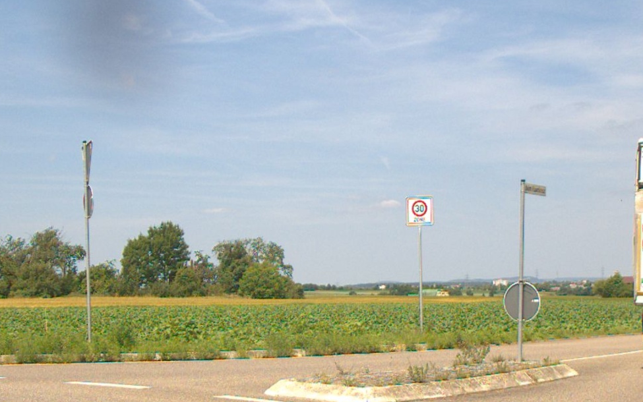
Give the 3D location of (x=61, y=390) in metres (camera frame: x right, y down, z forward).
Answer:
(-3.31, 2.29, 13.43)

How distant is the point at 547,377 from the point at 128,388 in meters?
6.02

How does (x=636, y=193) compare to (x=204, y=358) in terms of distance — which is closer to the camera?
(x=636, y=193)

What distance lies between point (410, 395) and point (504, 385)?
221cm

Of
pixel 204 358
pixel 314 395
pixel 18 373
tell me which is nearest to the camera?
pixel 314 395

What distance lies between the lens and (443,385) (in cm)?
1326

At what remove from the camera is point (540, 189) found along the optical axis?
17052mm

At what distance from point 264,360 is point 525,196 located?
19.0 ft

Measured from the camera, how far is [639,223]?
17470mm

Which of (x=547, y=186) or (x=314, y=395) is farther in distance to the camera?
(x=547, y=186)

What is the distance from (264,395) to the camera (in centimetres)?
1324

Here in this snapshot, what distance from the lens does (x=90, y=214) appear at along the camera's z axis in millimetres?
19873

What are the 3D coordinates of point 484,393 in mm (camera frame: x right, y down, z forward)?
(2097, 2355, 13645)

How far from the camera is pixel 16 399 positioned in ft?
39.9

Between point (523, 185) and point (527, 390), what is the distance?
3753 mm

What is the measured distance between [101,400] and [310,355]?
9.08 metres

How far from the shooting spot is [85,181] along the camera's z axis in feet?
65.2

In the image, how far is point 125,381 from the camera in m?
15.0

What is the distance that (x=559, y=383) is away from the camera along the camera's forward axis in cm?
1494

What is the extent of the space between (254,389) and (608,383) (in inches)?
199

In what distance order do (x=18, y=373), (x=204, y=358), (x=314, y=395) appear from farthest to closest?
(x=204, y=358), (x=18, y=373), (x=314, y=395)

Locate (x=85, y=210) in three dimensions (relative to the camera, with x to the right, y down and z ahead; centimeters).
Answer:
(-442, 17, 1986)

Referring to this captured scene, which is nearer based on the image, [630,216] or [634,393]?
[634,393]
